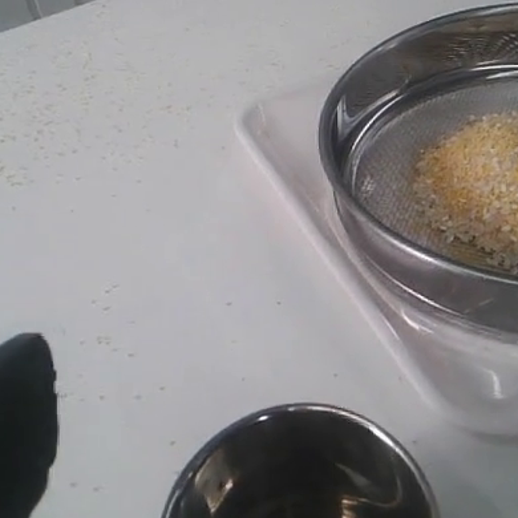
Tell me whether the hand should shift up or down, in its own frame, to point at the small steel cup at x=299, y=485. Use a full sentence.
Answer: For pointing at the small steel cup at x=299, y=485, the required vertical shift in gripper coordinates is down.
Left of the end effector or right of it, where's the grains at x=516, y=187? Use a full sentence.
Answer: To bring the tool in line with the grains at x=516, y=187, nudge it right.
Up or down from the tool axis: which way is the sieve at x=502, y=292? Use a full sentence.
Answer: For pointing at the sieve at x=502, y=292, the required vertical shift in gripper coordinates is down.
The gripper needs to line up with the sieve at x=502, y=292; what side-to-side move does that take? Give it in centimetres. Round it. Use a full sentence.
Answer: Measured left/right from the fingertips, the sieve at x=502, y=292 sits 8 centimetres right.
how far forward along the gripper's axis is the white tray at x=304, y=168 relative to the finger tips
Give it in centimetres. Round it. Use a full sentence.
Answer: For the fingertips to be even with the white tray at x=304, y=168, the arm must advance 26 centimetres.
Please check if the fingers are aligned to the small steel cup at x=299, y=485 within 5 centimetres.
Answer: nope
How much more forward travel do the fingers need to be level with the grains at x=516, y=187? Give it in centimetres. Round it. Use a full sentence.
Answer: Depth-wise, along the approach, the grains at x=516, y=187 lies in front of the fingers by 20 centimetres.
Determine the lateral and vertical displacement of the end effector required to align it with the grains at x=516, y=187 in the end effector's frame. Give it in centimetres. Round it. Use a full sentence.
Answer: In the gripper frame, pointing the fingers straight at the grains at x=516, y=187 calls for a shift of 11 centimetres right and 3 centimetres down.
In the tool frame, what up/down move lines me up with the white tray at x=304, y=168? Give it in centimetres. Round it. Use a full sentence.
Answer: In the end effector's frame, the vertical correction needed to align with the white tray at x=304, y=168 is 4 centimetres down.
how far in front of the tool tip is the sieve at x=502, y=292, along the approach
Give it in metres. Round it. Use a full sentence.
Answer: Projected onto the approach axis, the distance from the fingertips to the sieve at x=502, y=292 comes to 0.12 metres.
